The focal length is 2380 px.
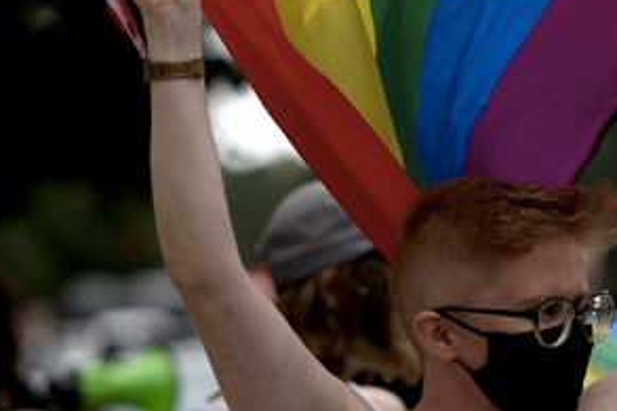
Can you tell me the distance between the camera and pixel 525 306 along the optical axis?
3.29m

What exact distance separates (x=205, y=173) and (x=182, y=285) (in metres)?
0.15

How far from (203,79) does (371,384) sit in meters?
1.34

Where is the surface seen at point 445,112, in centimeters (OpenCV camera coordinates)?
(22, -15, 390)

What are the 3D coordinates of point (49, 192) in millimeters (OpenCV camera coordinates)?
(-1348, -64, 12508)

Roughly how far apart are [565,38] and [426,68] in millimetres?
231

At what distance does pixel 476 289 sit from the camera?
10.8 ft

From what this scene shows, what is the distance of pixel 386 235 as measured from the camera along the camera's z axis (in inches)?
155

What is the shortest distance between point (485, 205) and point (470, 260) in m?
0.08

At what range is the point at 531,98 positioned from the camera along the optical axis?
390cm

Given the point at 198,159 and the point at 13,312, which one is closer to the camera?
the point at 198,159

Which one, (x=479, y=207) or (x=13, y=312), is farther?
(x=13, y=312)

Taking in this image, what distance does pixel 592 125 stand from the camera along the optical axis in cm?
395

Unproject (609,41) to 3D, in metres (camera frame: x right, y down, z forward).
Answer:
(0.49, -0.27, 3.87)

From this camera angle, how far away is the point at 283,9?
12.2 feet

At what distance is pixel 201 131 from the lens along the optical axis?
3.23 meters

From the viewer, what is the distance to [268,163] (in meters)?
12.6

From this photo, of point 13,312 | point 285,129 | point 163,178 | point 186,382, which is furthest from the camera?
point 186,382

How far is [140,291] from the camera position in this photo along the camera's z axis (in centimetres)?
7371

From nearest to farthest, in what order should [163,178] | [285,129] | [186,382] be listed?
[163,178], [285,129], [186,382]

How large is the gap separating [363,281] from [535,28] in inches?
33.6

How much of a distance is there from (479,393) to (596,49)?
80 cm

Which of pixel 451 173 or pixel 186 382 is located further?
pixel 186 382
